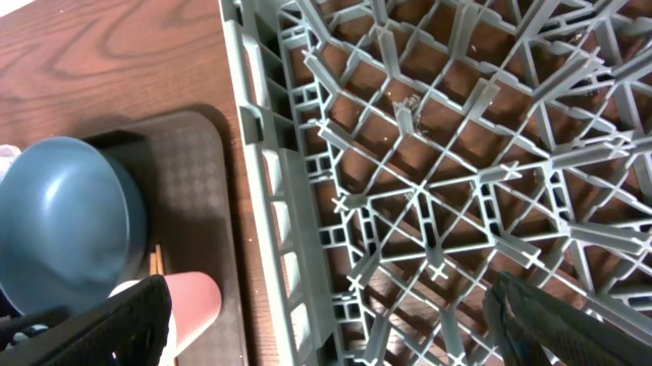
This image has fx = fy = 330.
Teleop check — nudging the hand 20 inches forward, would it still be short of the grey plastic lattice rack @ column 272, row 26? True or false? false
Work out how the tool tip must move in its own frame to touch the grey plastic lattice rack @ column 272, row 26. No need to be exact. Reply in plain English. In the tool frame, the offset from the fingertips to the grey plastic lattice rack @ column 272, row 26 is 0.05 metres to the left, 0.08 metres up and 0.27 metres forward.
